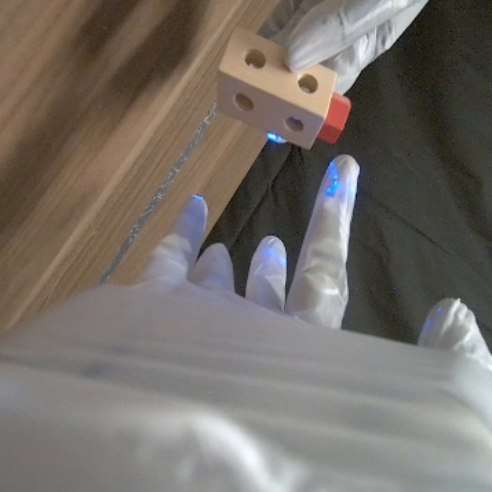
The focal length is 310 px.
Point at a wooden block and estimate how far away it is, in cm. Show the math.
Position in the image: (276, 98)
Edge pixels: (219, 65), (327, 111)
Size in pixels = √((327 - 219)² + (111 - 65)²) = 117 px
True size ≈ 6.0 cm
Depth = focal length · true size / size in pixels = 310 · 6.0 / 117 = 15.9 cm
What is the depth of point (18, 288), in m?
0.238
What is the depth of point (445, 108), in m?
0.697
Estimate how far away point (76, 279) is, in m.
0.297
